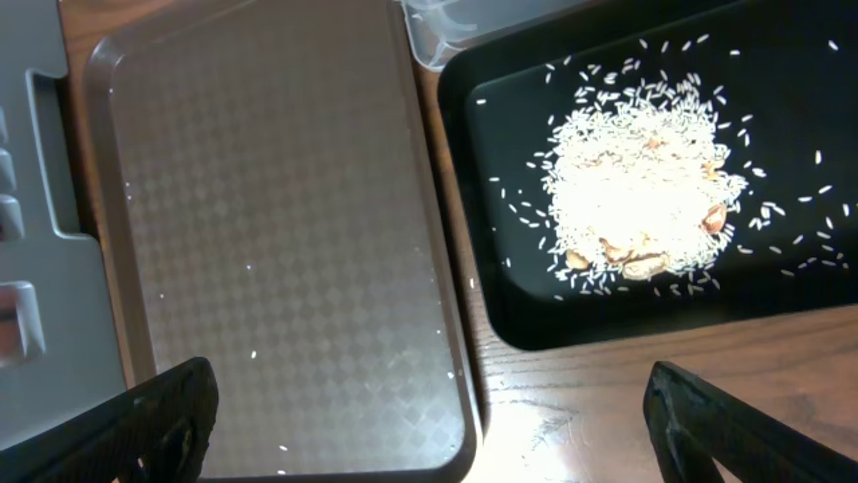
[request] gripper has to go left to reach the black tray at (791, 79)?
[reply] No.
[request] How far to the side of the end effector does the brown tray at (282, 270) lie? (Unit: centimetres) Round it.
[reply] My estimate is 12 centimetres to the left.
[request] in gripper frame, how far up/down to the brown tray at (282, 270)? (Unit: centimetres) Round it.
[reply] Move the gripper 9 centimetres down.
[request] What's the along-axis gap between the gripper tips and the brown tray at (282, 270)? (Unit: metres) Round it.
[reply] Something like 0.23 metres.
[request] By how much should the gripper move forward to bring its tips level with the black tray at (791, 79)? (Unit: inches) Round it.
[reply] Approx. 8 inches.
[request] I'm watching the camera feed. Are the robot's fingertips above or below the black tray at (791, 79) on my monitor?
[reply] In the image, the robot's fingertips are below the black tray at (791, 79).
